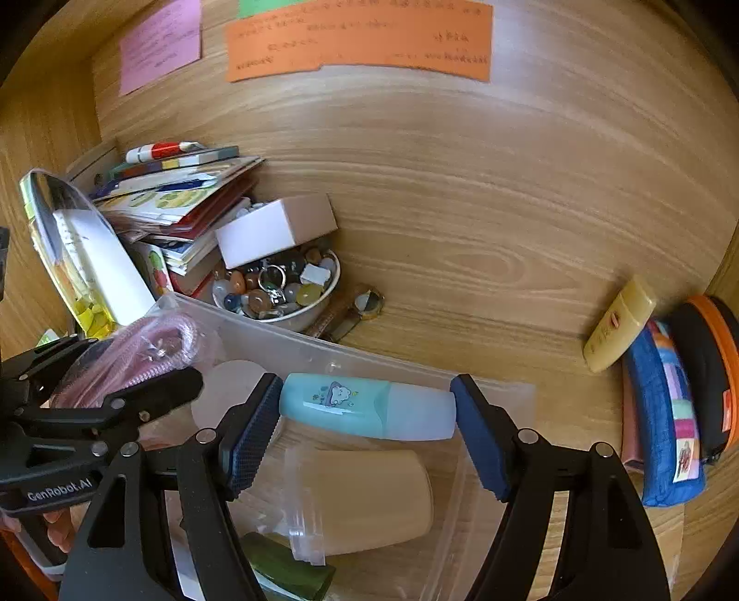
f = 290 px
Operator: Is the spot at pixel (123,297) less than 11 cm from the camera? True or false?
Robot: False.
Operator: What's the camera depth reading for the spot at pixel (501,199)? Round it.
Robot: 19 cm.
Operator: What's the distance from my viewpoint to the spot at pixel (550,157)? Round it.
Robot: 15 cm.
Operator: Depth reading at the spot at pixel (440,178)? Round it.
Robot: 20 cm.
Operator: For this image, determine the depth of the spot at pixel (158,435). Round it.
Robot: 17 cm.
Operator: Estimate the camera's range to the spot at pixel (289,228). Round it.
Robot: 18 cm.
